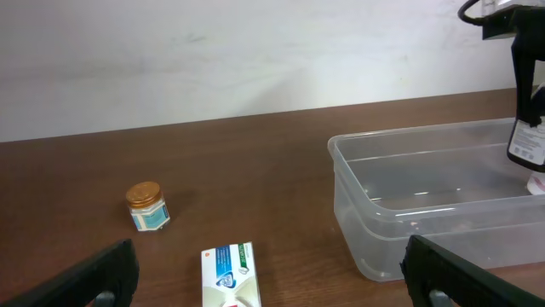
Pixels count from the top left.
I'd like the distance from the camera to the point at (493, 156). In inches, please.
13.1

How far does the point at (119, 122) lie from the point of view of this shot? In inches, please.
23.7

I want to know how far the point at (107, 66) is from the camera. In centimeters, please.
54.4

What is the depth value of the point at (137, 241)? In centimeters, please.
32.4

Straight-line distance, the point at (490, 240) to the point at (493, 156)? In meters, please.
0.147

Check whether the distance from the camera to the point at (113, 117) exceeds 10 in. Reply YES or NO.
YES

